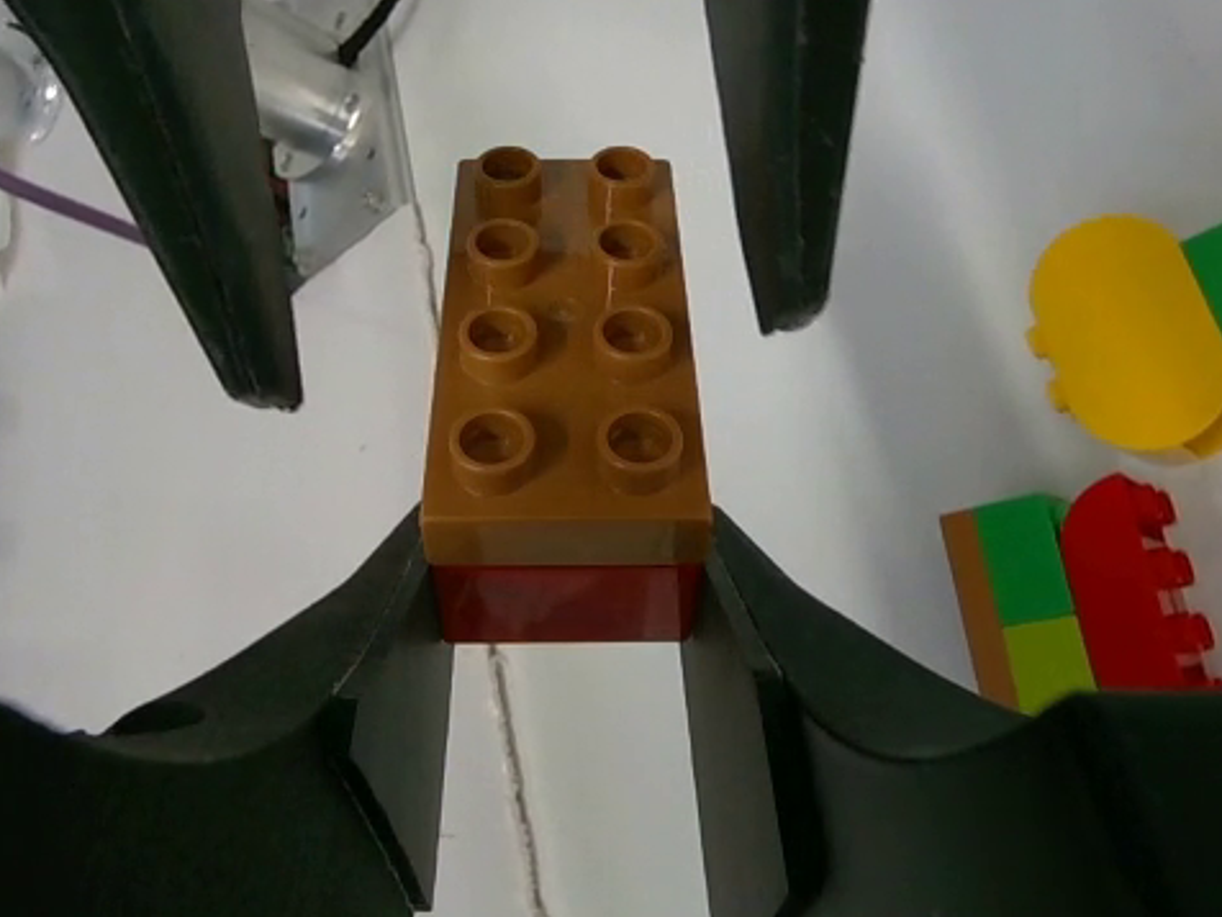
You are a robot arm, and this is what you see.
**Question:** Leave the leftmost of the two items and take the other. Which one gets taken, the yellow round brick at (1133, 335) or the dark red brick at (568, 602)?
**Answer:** the yellow round brick

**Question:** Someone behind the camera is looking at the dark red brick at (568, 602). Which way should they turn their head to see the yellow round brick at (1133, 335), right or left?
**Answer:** right

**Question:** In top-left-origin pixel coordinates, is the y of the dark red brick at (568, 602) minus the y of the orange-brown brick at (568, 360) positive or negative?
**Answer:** positive

